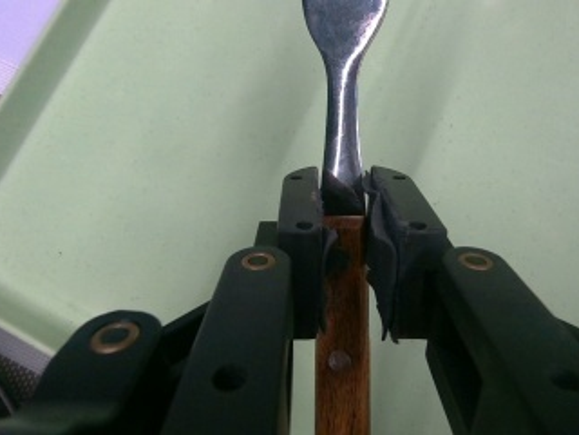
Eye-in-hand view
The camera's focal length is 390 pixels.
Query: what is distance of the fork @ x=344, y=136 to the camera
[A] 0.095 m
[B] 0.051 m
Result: [A] 0.095 m
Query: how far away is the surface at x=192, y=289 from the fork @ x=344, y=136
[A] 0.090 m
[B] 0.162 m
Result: [A] 0.090 m
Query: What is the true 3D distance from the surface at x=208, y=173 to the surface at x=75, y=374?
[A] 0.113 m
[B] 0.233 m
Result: [A] 0.113 m
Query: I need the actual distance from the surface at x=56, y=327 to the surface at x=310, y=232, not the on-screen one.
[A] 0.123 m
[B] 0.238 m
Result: [A] 0.123 m
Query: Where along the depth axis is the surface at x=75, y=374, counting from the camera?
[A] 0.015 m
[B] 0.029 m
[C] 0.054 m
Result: [C] 0.054 m
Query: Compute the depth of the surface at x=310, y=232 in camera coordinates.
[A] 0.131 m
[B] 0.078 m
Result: [B] 0.078 m
